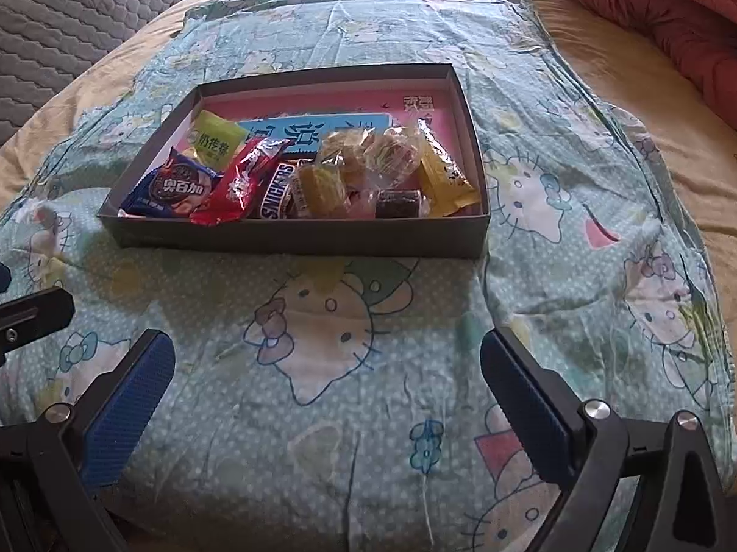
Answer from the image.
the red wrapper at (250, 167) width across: 2.9cm
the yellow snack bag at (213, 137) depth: 31.5cm
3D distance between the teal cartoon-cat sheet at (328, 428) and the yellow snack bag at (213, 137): 25.3cm
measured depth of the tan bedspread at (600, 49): 42.3cm
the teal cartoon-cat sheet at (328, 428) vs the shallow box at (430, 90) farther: the shallow box
